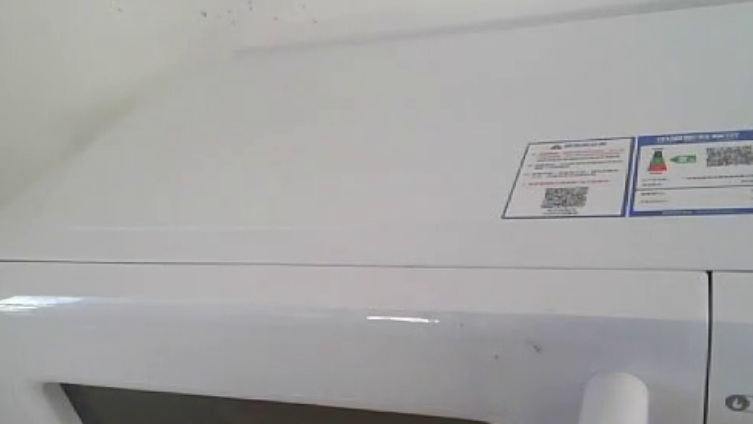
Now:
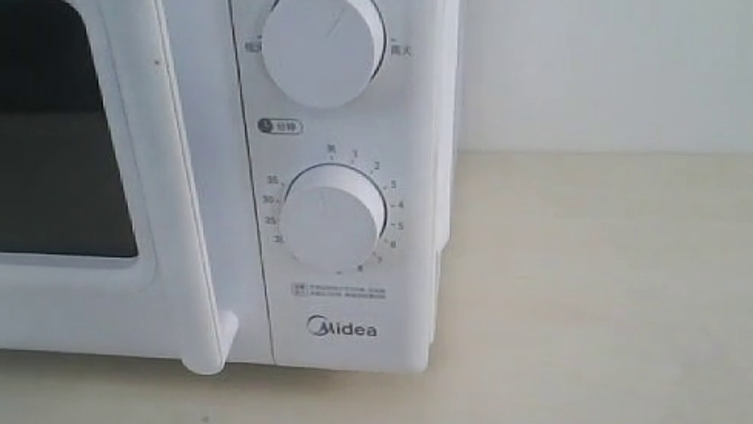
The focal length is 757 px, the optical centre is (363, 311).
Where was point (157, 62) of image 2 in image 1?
out of view
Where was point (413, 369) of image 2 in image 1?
out of view
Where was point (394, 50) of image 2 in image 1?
out of view
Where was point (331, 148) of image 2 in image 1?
out of view
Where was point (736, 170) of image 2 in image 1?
out of view
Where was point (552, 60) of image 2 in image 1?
out of view
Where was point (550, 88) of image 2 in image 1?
out of view
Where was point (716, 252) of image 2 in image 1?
out of view
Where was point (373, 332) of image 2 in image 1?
out of view
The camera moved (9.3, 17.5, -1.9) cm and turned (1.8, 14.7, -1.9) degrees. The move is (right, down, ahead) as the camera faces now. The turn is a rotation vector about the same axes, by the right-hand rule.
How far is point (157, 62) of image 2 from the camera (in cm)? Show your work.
Match in image 1: out of view, so can't triangulate
Depth by eye ≈ 27.3 cm
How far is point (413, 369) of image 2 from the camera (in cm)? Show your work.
Match in image 1: out of view, so can't triangulate
Depth by eye ≈ 37.9 cm
